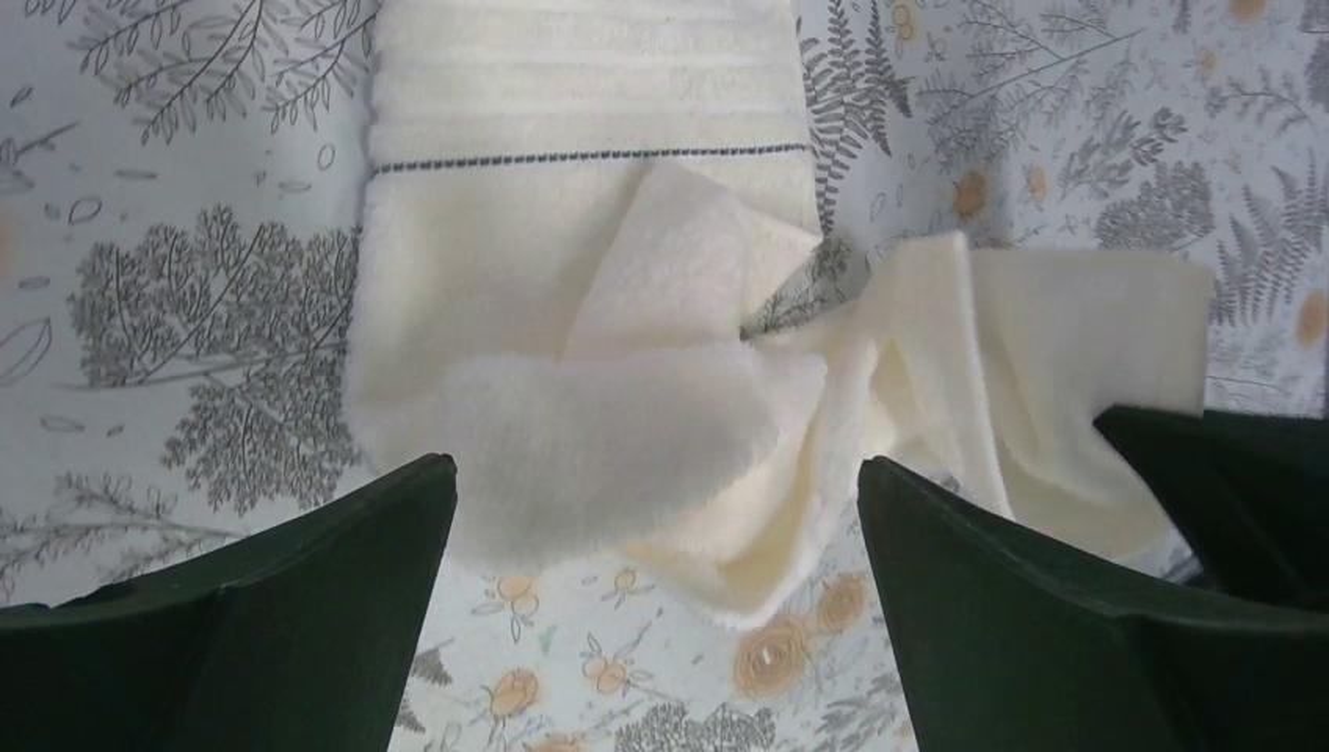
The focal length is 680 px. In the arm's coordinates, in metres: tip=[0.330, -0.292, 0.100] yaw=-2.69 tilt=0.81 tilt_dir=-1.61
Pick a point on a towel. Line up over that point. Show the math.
Towel: pixel (593, 204)
Spot straight below the gripper: (631, 455)
Offset right in the image ≈ 0.021 m (measured parallel to the ground, though from here the point appears left of the landing spot)
Offset up in the image ≈ 0.064 m
Image right, in the arm's axes = (cos(yaw), sin(yaw)) = (cos(-2.69), sin(-2.69)) = (-0.900, -0.436)
Image up, in the arm's axes = (-sin(yaw), cos(yaw)) = (0.436, -0.900)
Move = offset right * image right + offset up * image up = 0.021 * (-0.900, -0.436) + 0.064 * (0.436, -0.900) = (0.009, -0.067) m
New position = tip + move = (0.330, -0.292) + (0.009, -0.067) = (0.339, -0.359) m
Length of the move = sqrt(0.009^2 + (-0.067)^2) = 0.068 m
Lined up before moving (within 0.02 m)? 0.068 >= 0.02, so no
